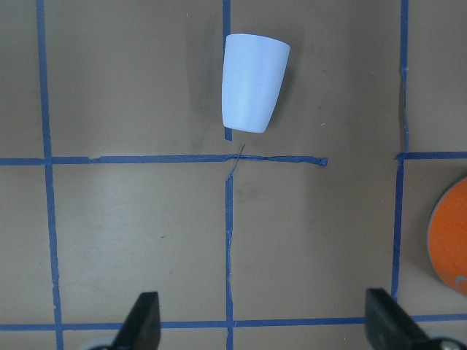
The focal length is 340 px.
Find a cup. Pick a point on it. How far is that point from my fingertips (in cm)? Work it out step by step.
Where the fingertips would meet: at (260, 298), depth: about 16.0 cm
Cup: at (255, 58), depth: about 38.5 cm
Ahead = object depth - fingertip depth = 38.5 - 16.0 = 22.5 cm
Right of the fingertips: about 1.2 cm
Down from the fingertips: about -19.2 cm
Distance = sqrt(ahead^2 + right^2 + down^2) = sqrt(22.5^2 + 1.2^2 + (-19.2)^2) = 29.6 cm
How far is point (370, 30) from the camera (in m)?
0.45
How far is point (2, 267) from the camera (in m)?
0.47
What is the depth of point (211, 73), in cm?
45.3
